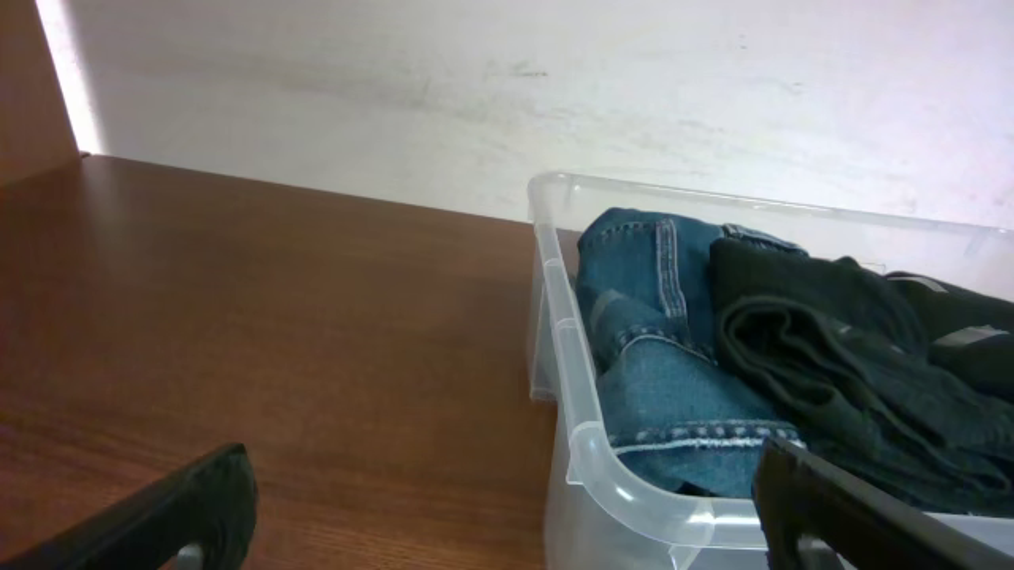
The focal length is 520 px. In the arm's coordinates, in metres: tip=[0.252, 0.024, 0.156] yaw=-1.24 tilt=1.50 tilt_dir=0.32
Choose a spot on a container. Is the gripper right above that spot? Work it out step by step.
Container: at (663, 531)
Spot straight below the gripper: below the image
Gap right in the image ≈ 0.054 m
Gap up in the image ≈ 0.028 m
Image right, in the arm's axes = (cos(yaw), sin(yaw)) = (cos(-1.24), sin(-1.24)) = (0.325, -0.946)
Image up, in the arm's axes = (-sin(yaw), cos(yaw)) = (0.946, 0.325)
Move = gap right * image right + gap up * image up = 0.054 * (0.325, -0.946) + 0.028 * (0.946, 0.325) = (0.044, -0.042) m
Target = tip + move = (0.252, 0.024) + (0.044, -0.042) = (0.296, -0.018) m
Distance to move = sqrt(0.044^2 + (-0.042)^2) = 0.061 m
Lined up (within 0.02 m)? 0.061 >= 0.02, so no
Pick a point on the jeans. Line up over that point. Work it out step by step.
Jeans: at (688, 418)
Spot straight below the gripper: below the image
Gap right in the image ≈ 0.083 m
Gap up in the image ≈ 0.087 m
Image right, in the arm's axes = (cos(yaw), sin(yaw)) = (cos(-1.24), sin(-1.24)) = (0.325, -0.946)
Image up, in the arm's axes = (-sin(yaw), cos(yaw)) = (0.946, 0.325)
Move = gap right * image right + gap up * image up = 0.083 * (0.325, -0.946) + 0.087 * (0.946, 0.325) = (0.109, -0.050) m
Target = tip + move = (0.252, 0.024) + (0.109, -0.050) = (0.361, -0.026) m
Distance to move = sqrt(0.109^2 + (-0.050)^2) = 0.120 m
Lined up to begin with (within 0.02 m)? 0.120 >= 0.02, so no
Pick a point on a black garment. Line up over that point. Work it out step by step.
Black garment: at (821, 339)
Spot straight below the gripper: below the image
Gap right in the image ≈ 0.158 m
Gap up in the image ≈ 0.133 m
Image right, in the arm's axes = (cos(yaw), sin(yaw)) = (cos(-1.24), sin(-1.24)) = (0.325, -0.946)
Image up, in the arm's axes = (-sin(yaw), cos(yaw)) = (0.946, 0.325)
Move = gap right * image right + gap up * image up = 0.158 * (0.325, -0.946) + 0.133 * (0.946, 0.325) = (0.177, -0.106) m
Target = tip + move = (0.252, 0.024) + (0.177, -0.106) = (0.429, -0.082) m
Distance to move = sqrt(0.177^2 + (-0.106)^2) = 0.206 m
Lined up to begin with (within 0.02 m)? 0.206 >= 0.02, so no
